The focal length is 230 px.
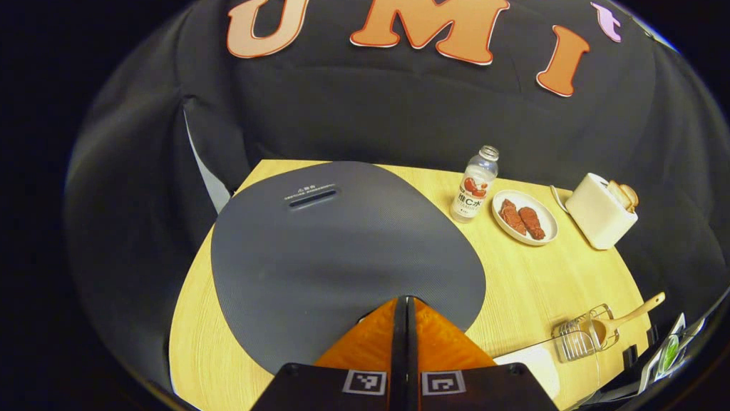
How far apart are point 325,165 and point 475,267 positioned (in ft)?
0.667

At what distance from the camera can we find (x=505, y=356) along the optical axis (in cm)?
22.0

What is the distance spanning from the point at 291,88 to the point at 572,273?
0.908 m

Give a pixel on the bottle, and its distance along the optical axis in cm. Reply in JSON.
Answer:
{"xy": [473, 183], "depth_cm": 40.7}

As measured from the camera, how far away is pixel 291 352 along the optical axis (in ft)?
0.375

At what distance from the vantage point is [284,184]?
9.34 inches

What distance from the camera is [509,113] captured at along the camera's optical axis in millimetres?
509

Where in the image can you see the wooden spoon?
[622, 315]

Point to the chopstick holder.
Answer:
(580, 337)

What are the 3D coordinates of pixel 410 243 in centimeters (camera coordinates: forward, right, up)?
(18.6, 3.8, -3.6)

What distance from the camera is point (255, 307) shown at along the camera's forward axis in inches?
5.36

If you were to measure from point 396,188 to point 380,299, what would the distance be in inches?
5.22

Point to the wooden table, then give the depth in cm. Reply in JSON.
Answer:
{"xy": [551, 276], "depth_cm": 34.1}

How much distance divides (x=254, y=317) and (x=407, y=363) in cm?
11.4

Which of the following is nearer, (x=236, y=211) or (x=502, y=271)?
(x=236, y=211)

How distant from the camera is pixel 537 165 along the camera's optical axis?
0.612 meters

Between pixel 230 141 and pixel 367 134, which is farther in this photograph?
pixel 230 141

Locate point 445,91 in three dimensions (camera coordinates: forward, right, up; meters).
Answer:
(0.503, 0.198, 0.345)

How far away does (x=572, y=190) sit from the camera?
654mm

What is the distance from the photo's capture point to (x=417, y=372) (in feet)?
0.212

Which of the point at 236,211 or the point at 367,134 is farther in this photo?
the point at 367,134
